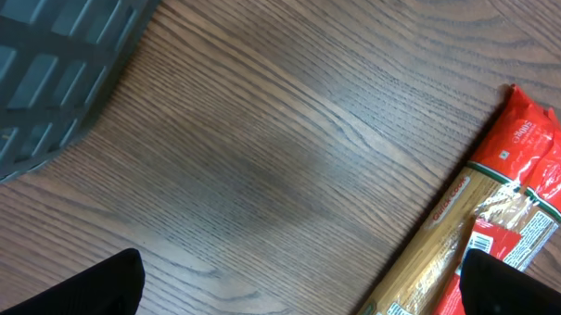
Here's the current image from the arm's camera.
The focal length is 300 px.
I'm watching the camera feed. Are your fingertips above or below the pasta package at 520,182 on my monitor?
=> below
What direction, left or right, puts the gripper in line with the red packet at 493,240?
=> right
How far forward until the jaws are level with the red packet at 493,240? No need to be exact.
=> 91 millimetres
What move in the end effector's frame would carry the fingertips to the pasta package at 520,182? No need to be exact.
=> right by 157 millimetres, down by 35 millimetres, forward by 110 millimetres
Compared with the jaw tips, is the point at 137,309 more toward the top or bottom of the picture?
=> bottom
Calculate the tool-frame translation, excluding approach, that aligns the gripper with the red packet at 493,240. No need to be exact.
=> right by 136 millimetres, down by 69 millimetres
